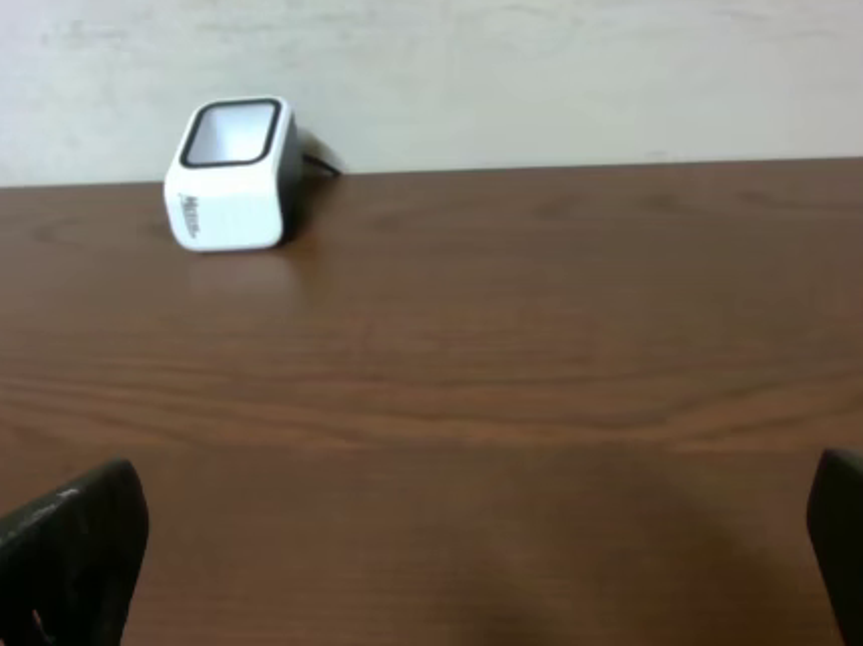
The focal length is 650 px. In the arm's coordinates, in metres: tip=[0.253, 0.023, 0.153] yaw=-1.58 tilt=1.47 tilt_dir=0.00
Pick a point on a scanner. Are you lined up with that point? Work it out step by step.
Scanner: at (233, 173)
Where the gripper would land if it went straight down: below the picture
Offset right in the picture ≈ -0.180 m
Offset up in the picture ≈ 0.380 m
Picture right, in the arm's axes = (cos(yaw), sin(yaw)) = (cos(-1.58), sin(-1.58)) = (-0.009, -1.000)
Picture up, in the arm's axes = (-sin(yaw), cos(yaw)) = (1.000, -0.009)
Move = offset right × picture right + offset up × picture up = -0.180 × (-0.009, -1.000) + 0.380 × (1.000, -0.009) = (0.382, 0.177) m
Goal = tip + move = (0.253, 0.023) + (0.382, 0.177) = (0.635, 0.200) m
Distance to move = √(0.382² + 0.177²) = 0.421 m
Lined up (within 0.02 m)? 0.421 ≥ 0.02, so no
